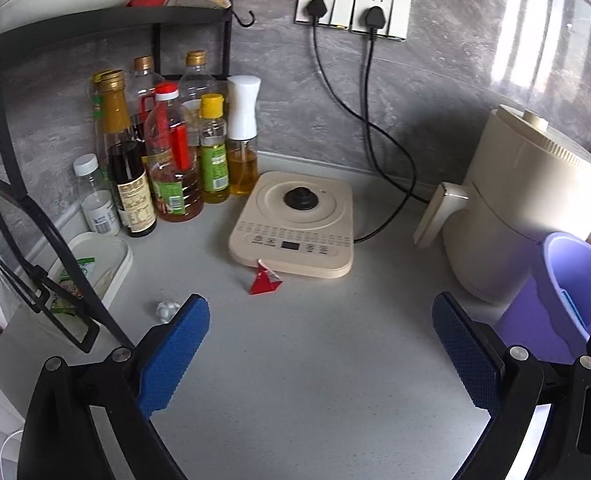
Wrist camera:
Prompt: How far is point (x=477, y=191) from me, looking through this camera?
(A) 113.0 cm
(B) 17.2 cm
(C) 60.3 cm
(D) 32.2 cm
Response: (D)

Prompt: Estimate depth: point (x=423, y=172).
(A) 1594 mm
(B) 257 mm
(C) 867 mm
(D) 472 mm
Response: (D)

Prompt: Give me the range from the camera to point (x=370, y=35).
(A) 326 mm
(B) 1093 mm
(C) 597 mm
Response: (A)

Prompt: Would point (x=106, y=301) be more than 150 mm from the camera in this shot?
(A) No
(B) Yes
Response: (B)

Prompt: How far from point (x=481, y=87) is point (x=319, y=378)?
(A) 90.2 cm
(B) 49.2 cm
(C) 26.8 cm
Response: (B)

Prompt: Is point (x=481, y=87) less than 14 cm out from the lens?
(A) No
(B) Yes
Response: (A)

